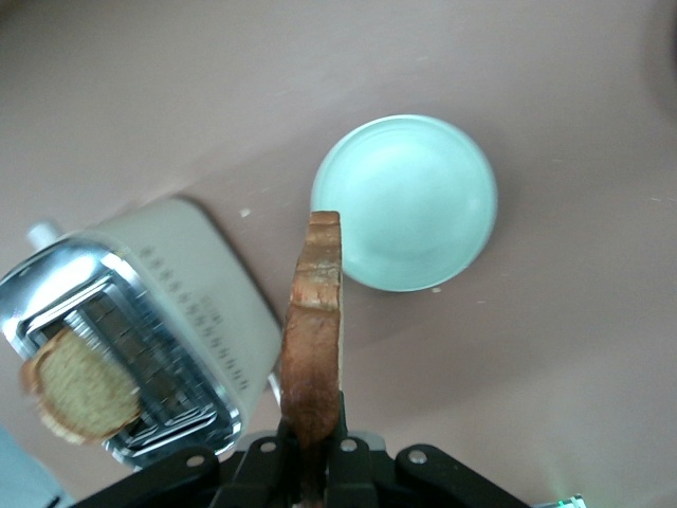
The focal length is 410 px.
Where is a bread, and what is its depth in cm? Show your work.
Pixel: (86, 394)
Opposite edges: (39, 349), (118, 432)
Size in pixels = sqrt((118 - 39)^2 + (432 - 349)^2) = 115 px
True size: about 10.1 cm
Depth = focal length * true size / size in pixels = 410 * 10.1 / 115 = 36.0 cm
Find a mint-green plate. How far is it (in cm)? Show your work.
Pixel: (409, 184)
Opposite edges: (367, 124), (449, 278)
Size in pixels = sqrt((449 - 367)^2 + (278 - 124)^2) = 174 px
True size: about 19.9 cm
Depth = focal length * true size / size in pixels = 410 * 19.9 / 174 = 46.9 cm
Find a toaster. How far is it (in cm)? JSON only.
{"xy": [149, 283], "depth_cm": 34.5}
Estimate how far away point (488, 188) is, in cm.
44.1
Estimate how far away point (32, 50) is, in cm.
45.7
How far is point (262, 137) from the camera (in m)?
0.465
